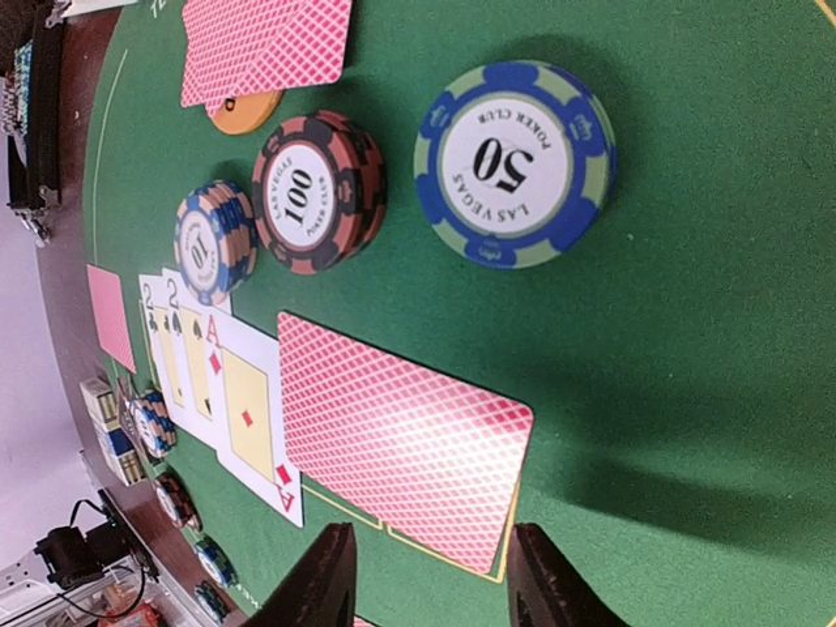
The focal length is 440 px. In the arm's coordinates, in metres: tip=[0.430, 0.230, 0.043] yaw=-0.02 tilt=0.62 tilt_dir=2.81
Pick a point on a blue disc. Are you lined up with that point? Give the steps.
Blue disc: pixel (512, 146)
Spot straight below the gripper: (483, 493)
Gap right in the picture ≈ 0.010 m
Gap up in the picture ≈ 0.085 m
Picture right, in the arm's axes = (cos(yaw), sin(yaw)) = (cos(-0.02), sin(-0.02)) = (1.000, -0.020)
Picture up, in the arm's axes = (-sin(yaw), cos(yaw)) = (0.020, 1.000)
Move = gap right × picture right + gap up × picture up = 0.010 × (1.000, -0.020) + 0.085 × (0.020, 1.000) = (0.012, 0.085) m
Goal = tip + move = (0.430, 0.230) + (0.012, 0.085) = (0.442, 0.315) m
Length of the move = √(0.012² + 0.085²) = 0.086 m
Lined up (within 0.02 m)? 0.086 ≥ 0.02, so no
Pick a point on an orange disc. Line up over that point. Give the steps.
Orange disc: pixel (242, 116)
Spot straight below the gripper: (483, 493)
Gap right in the picture ≈ -0.082 m
Gap up in the picture ≈ 0.107 m
Picture right, in the arm's axes = (cos(yaw), sin(yaw)) = (cos(-0.02), sin(-0.02)) = (1.000, -0.020)
Picture up, in the arm's axes = (-sin(yaw), cos(yaw)) = (0.020, 1.000)
Move = gap right × picture right + gap up × picture up = -0.082 × (1.000, -0.020) + 0.107 × (0.020, 1.000) = (-0.080, 0.109) m
Goal = tip + move = (0.430, 0.230) + (-0.080, 0.109) = (0.350, 0.339) m
Length of the move = √((-0.080)² + 0.109²) = 0.135 m
Lined up before moving (within 0.02 m)? 0.135 ≥ 0.02, so no
